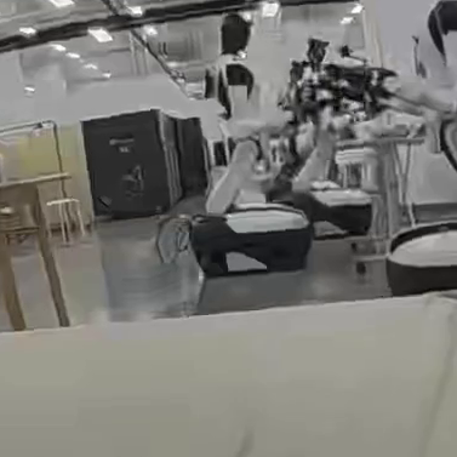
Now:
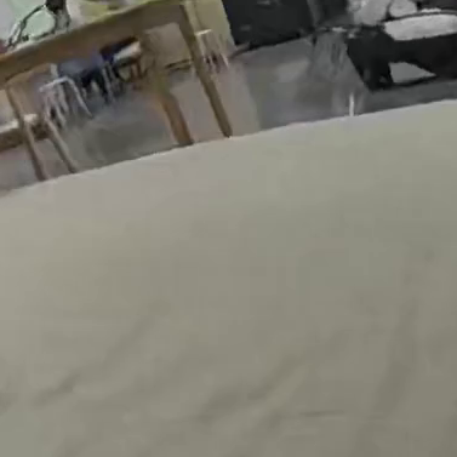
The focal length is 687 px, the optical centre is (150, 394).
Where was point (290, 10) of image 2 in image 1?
[150, 187]
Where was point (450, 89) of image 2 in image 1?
[272, 284]
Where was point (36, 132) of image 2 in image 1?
out of view
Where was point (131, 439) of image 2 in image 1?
out of view
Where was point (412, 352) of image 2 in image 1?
out of view
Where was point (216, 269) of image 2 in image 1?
out of view
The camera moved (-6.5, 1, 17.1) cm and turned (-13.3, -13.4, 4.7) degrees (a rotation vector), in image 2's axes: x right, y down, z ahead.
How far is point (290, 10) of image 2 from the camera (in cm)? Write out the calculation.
Match in image 1: (150, 187)
Lens distortion: too large to triangulate
Depth by eye ≈ 708.7 cm
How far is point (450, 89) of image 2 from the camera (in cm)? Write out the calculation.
Match in image 1: (272, 284)
Lens distortion: too large to triangulate
Depth by eye ≈ 304.0 cm
